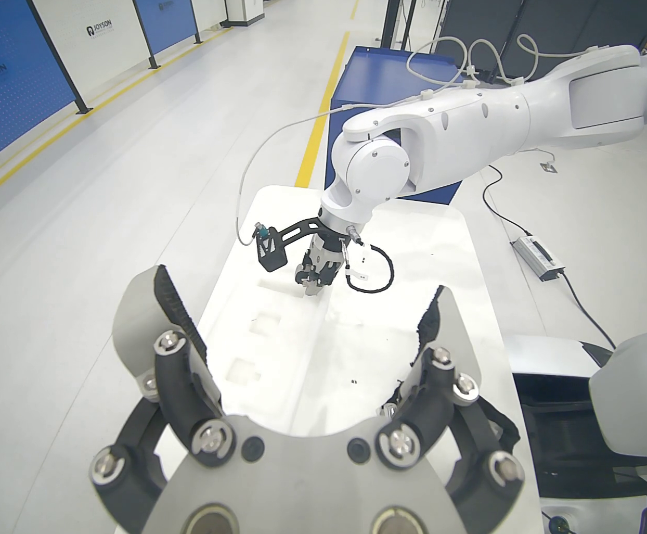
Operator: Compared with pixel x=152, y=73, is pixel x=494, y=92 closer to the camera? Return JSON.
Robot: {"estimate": true}
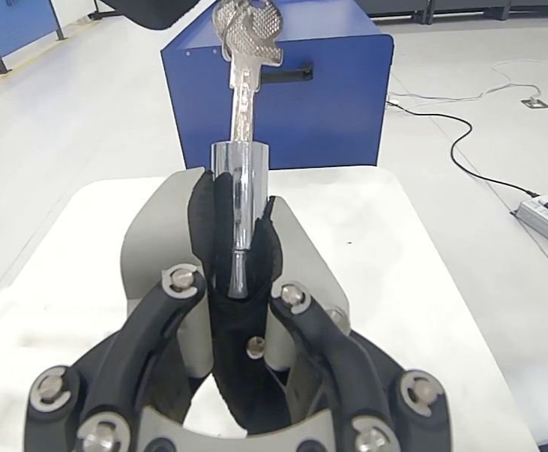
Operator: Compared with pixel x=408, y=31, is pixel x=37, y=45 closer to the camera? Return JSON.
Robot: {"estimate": false}
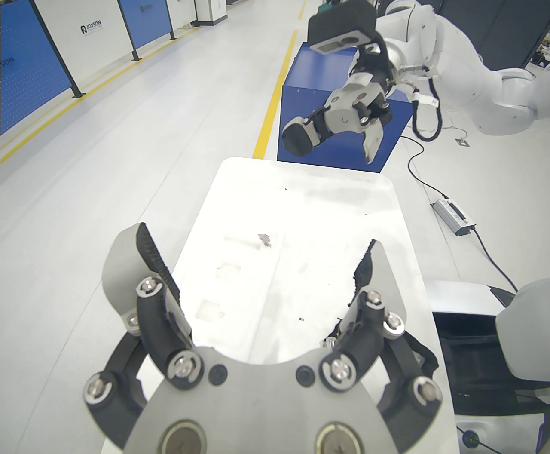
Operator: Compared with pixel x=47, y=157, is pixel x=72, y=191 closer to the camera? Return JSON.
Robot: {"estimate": true}
